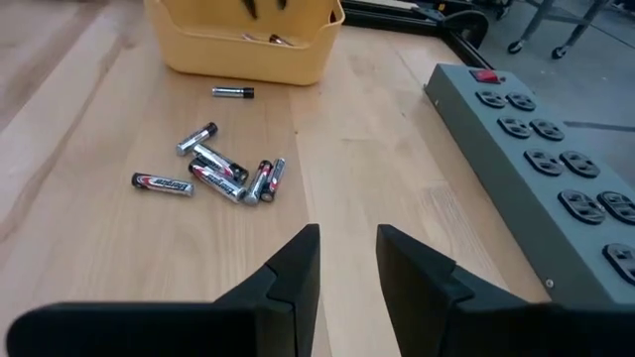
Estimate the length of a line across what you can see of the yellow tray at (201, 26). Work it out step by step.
Real size ≈ 17.3 cm
Edges: (159, 42), (332, 42)
Size in pixels = 332 - 159 = 173 px
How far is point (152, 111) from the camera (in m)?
0.296
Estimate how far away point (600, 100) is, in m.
2.641
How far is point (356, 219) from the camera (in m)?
0.253
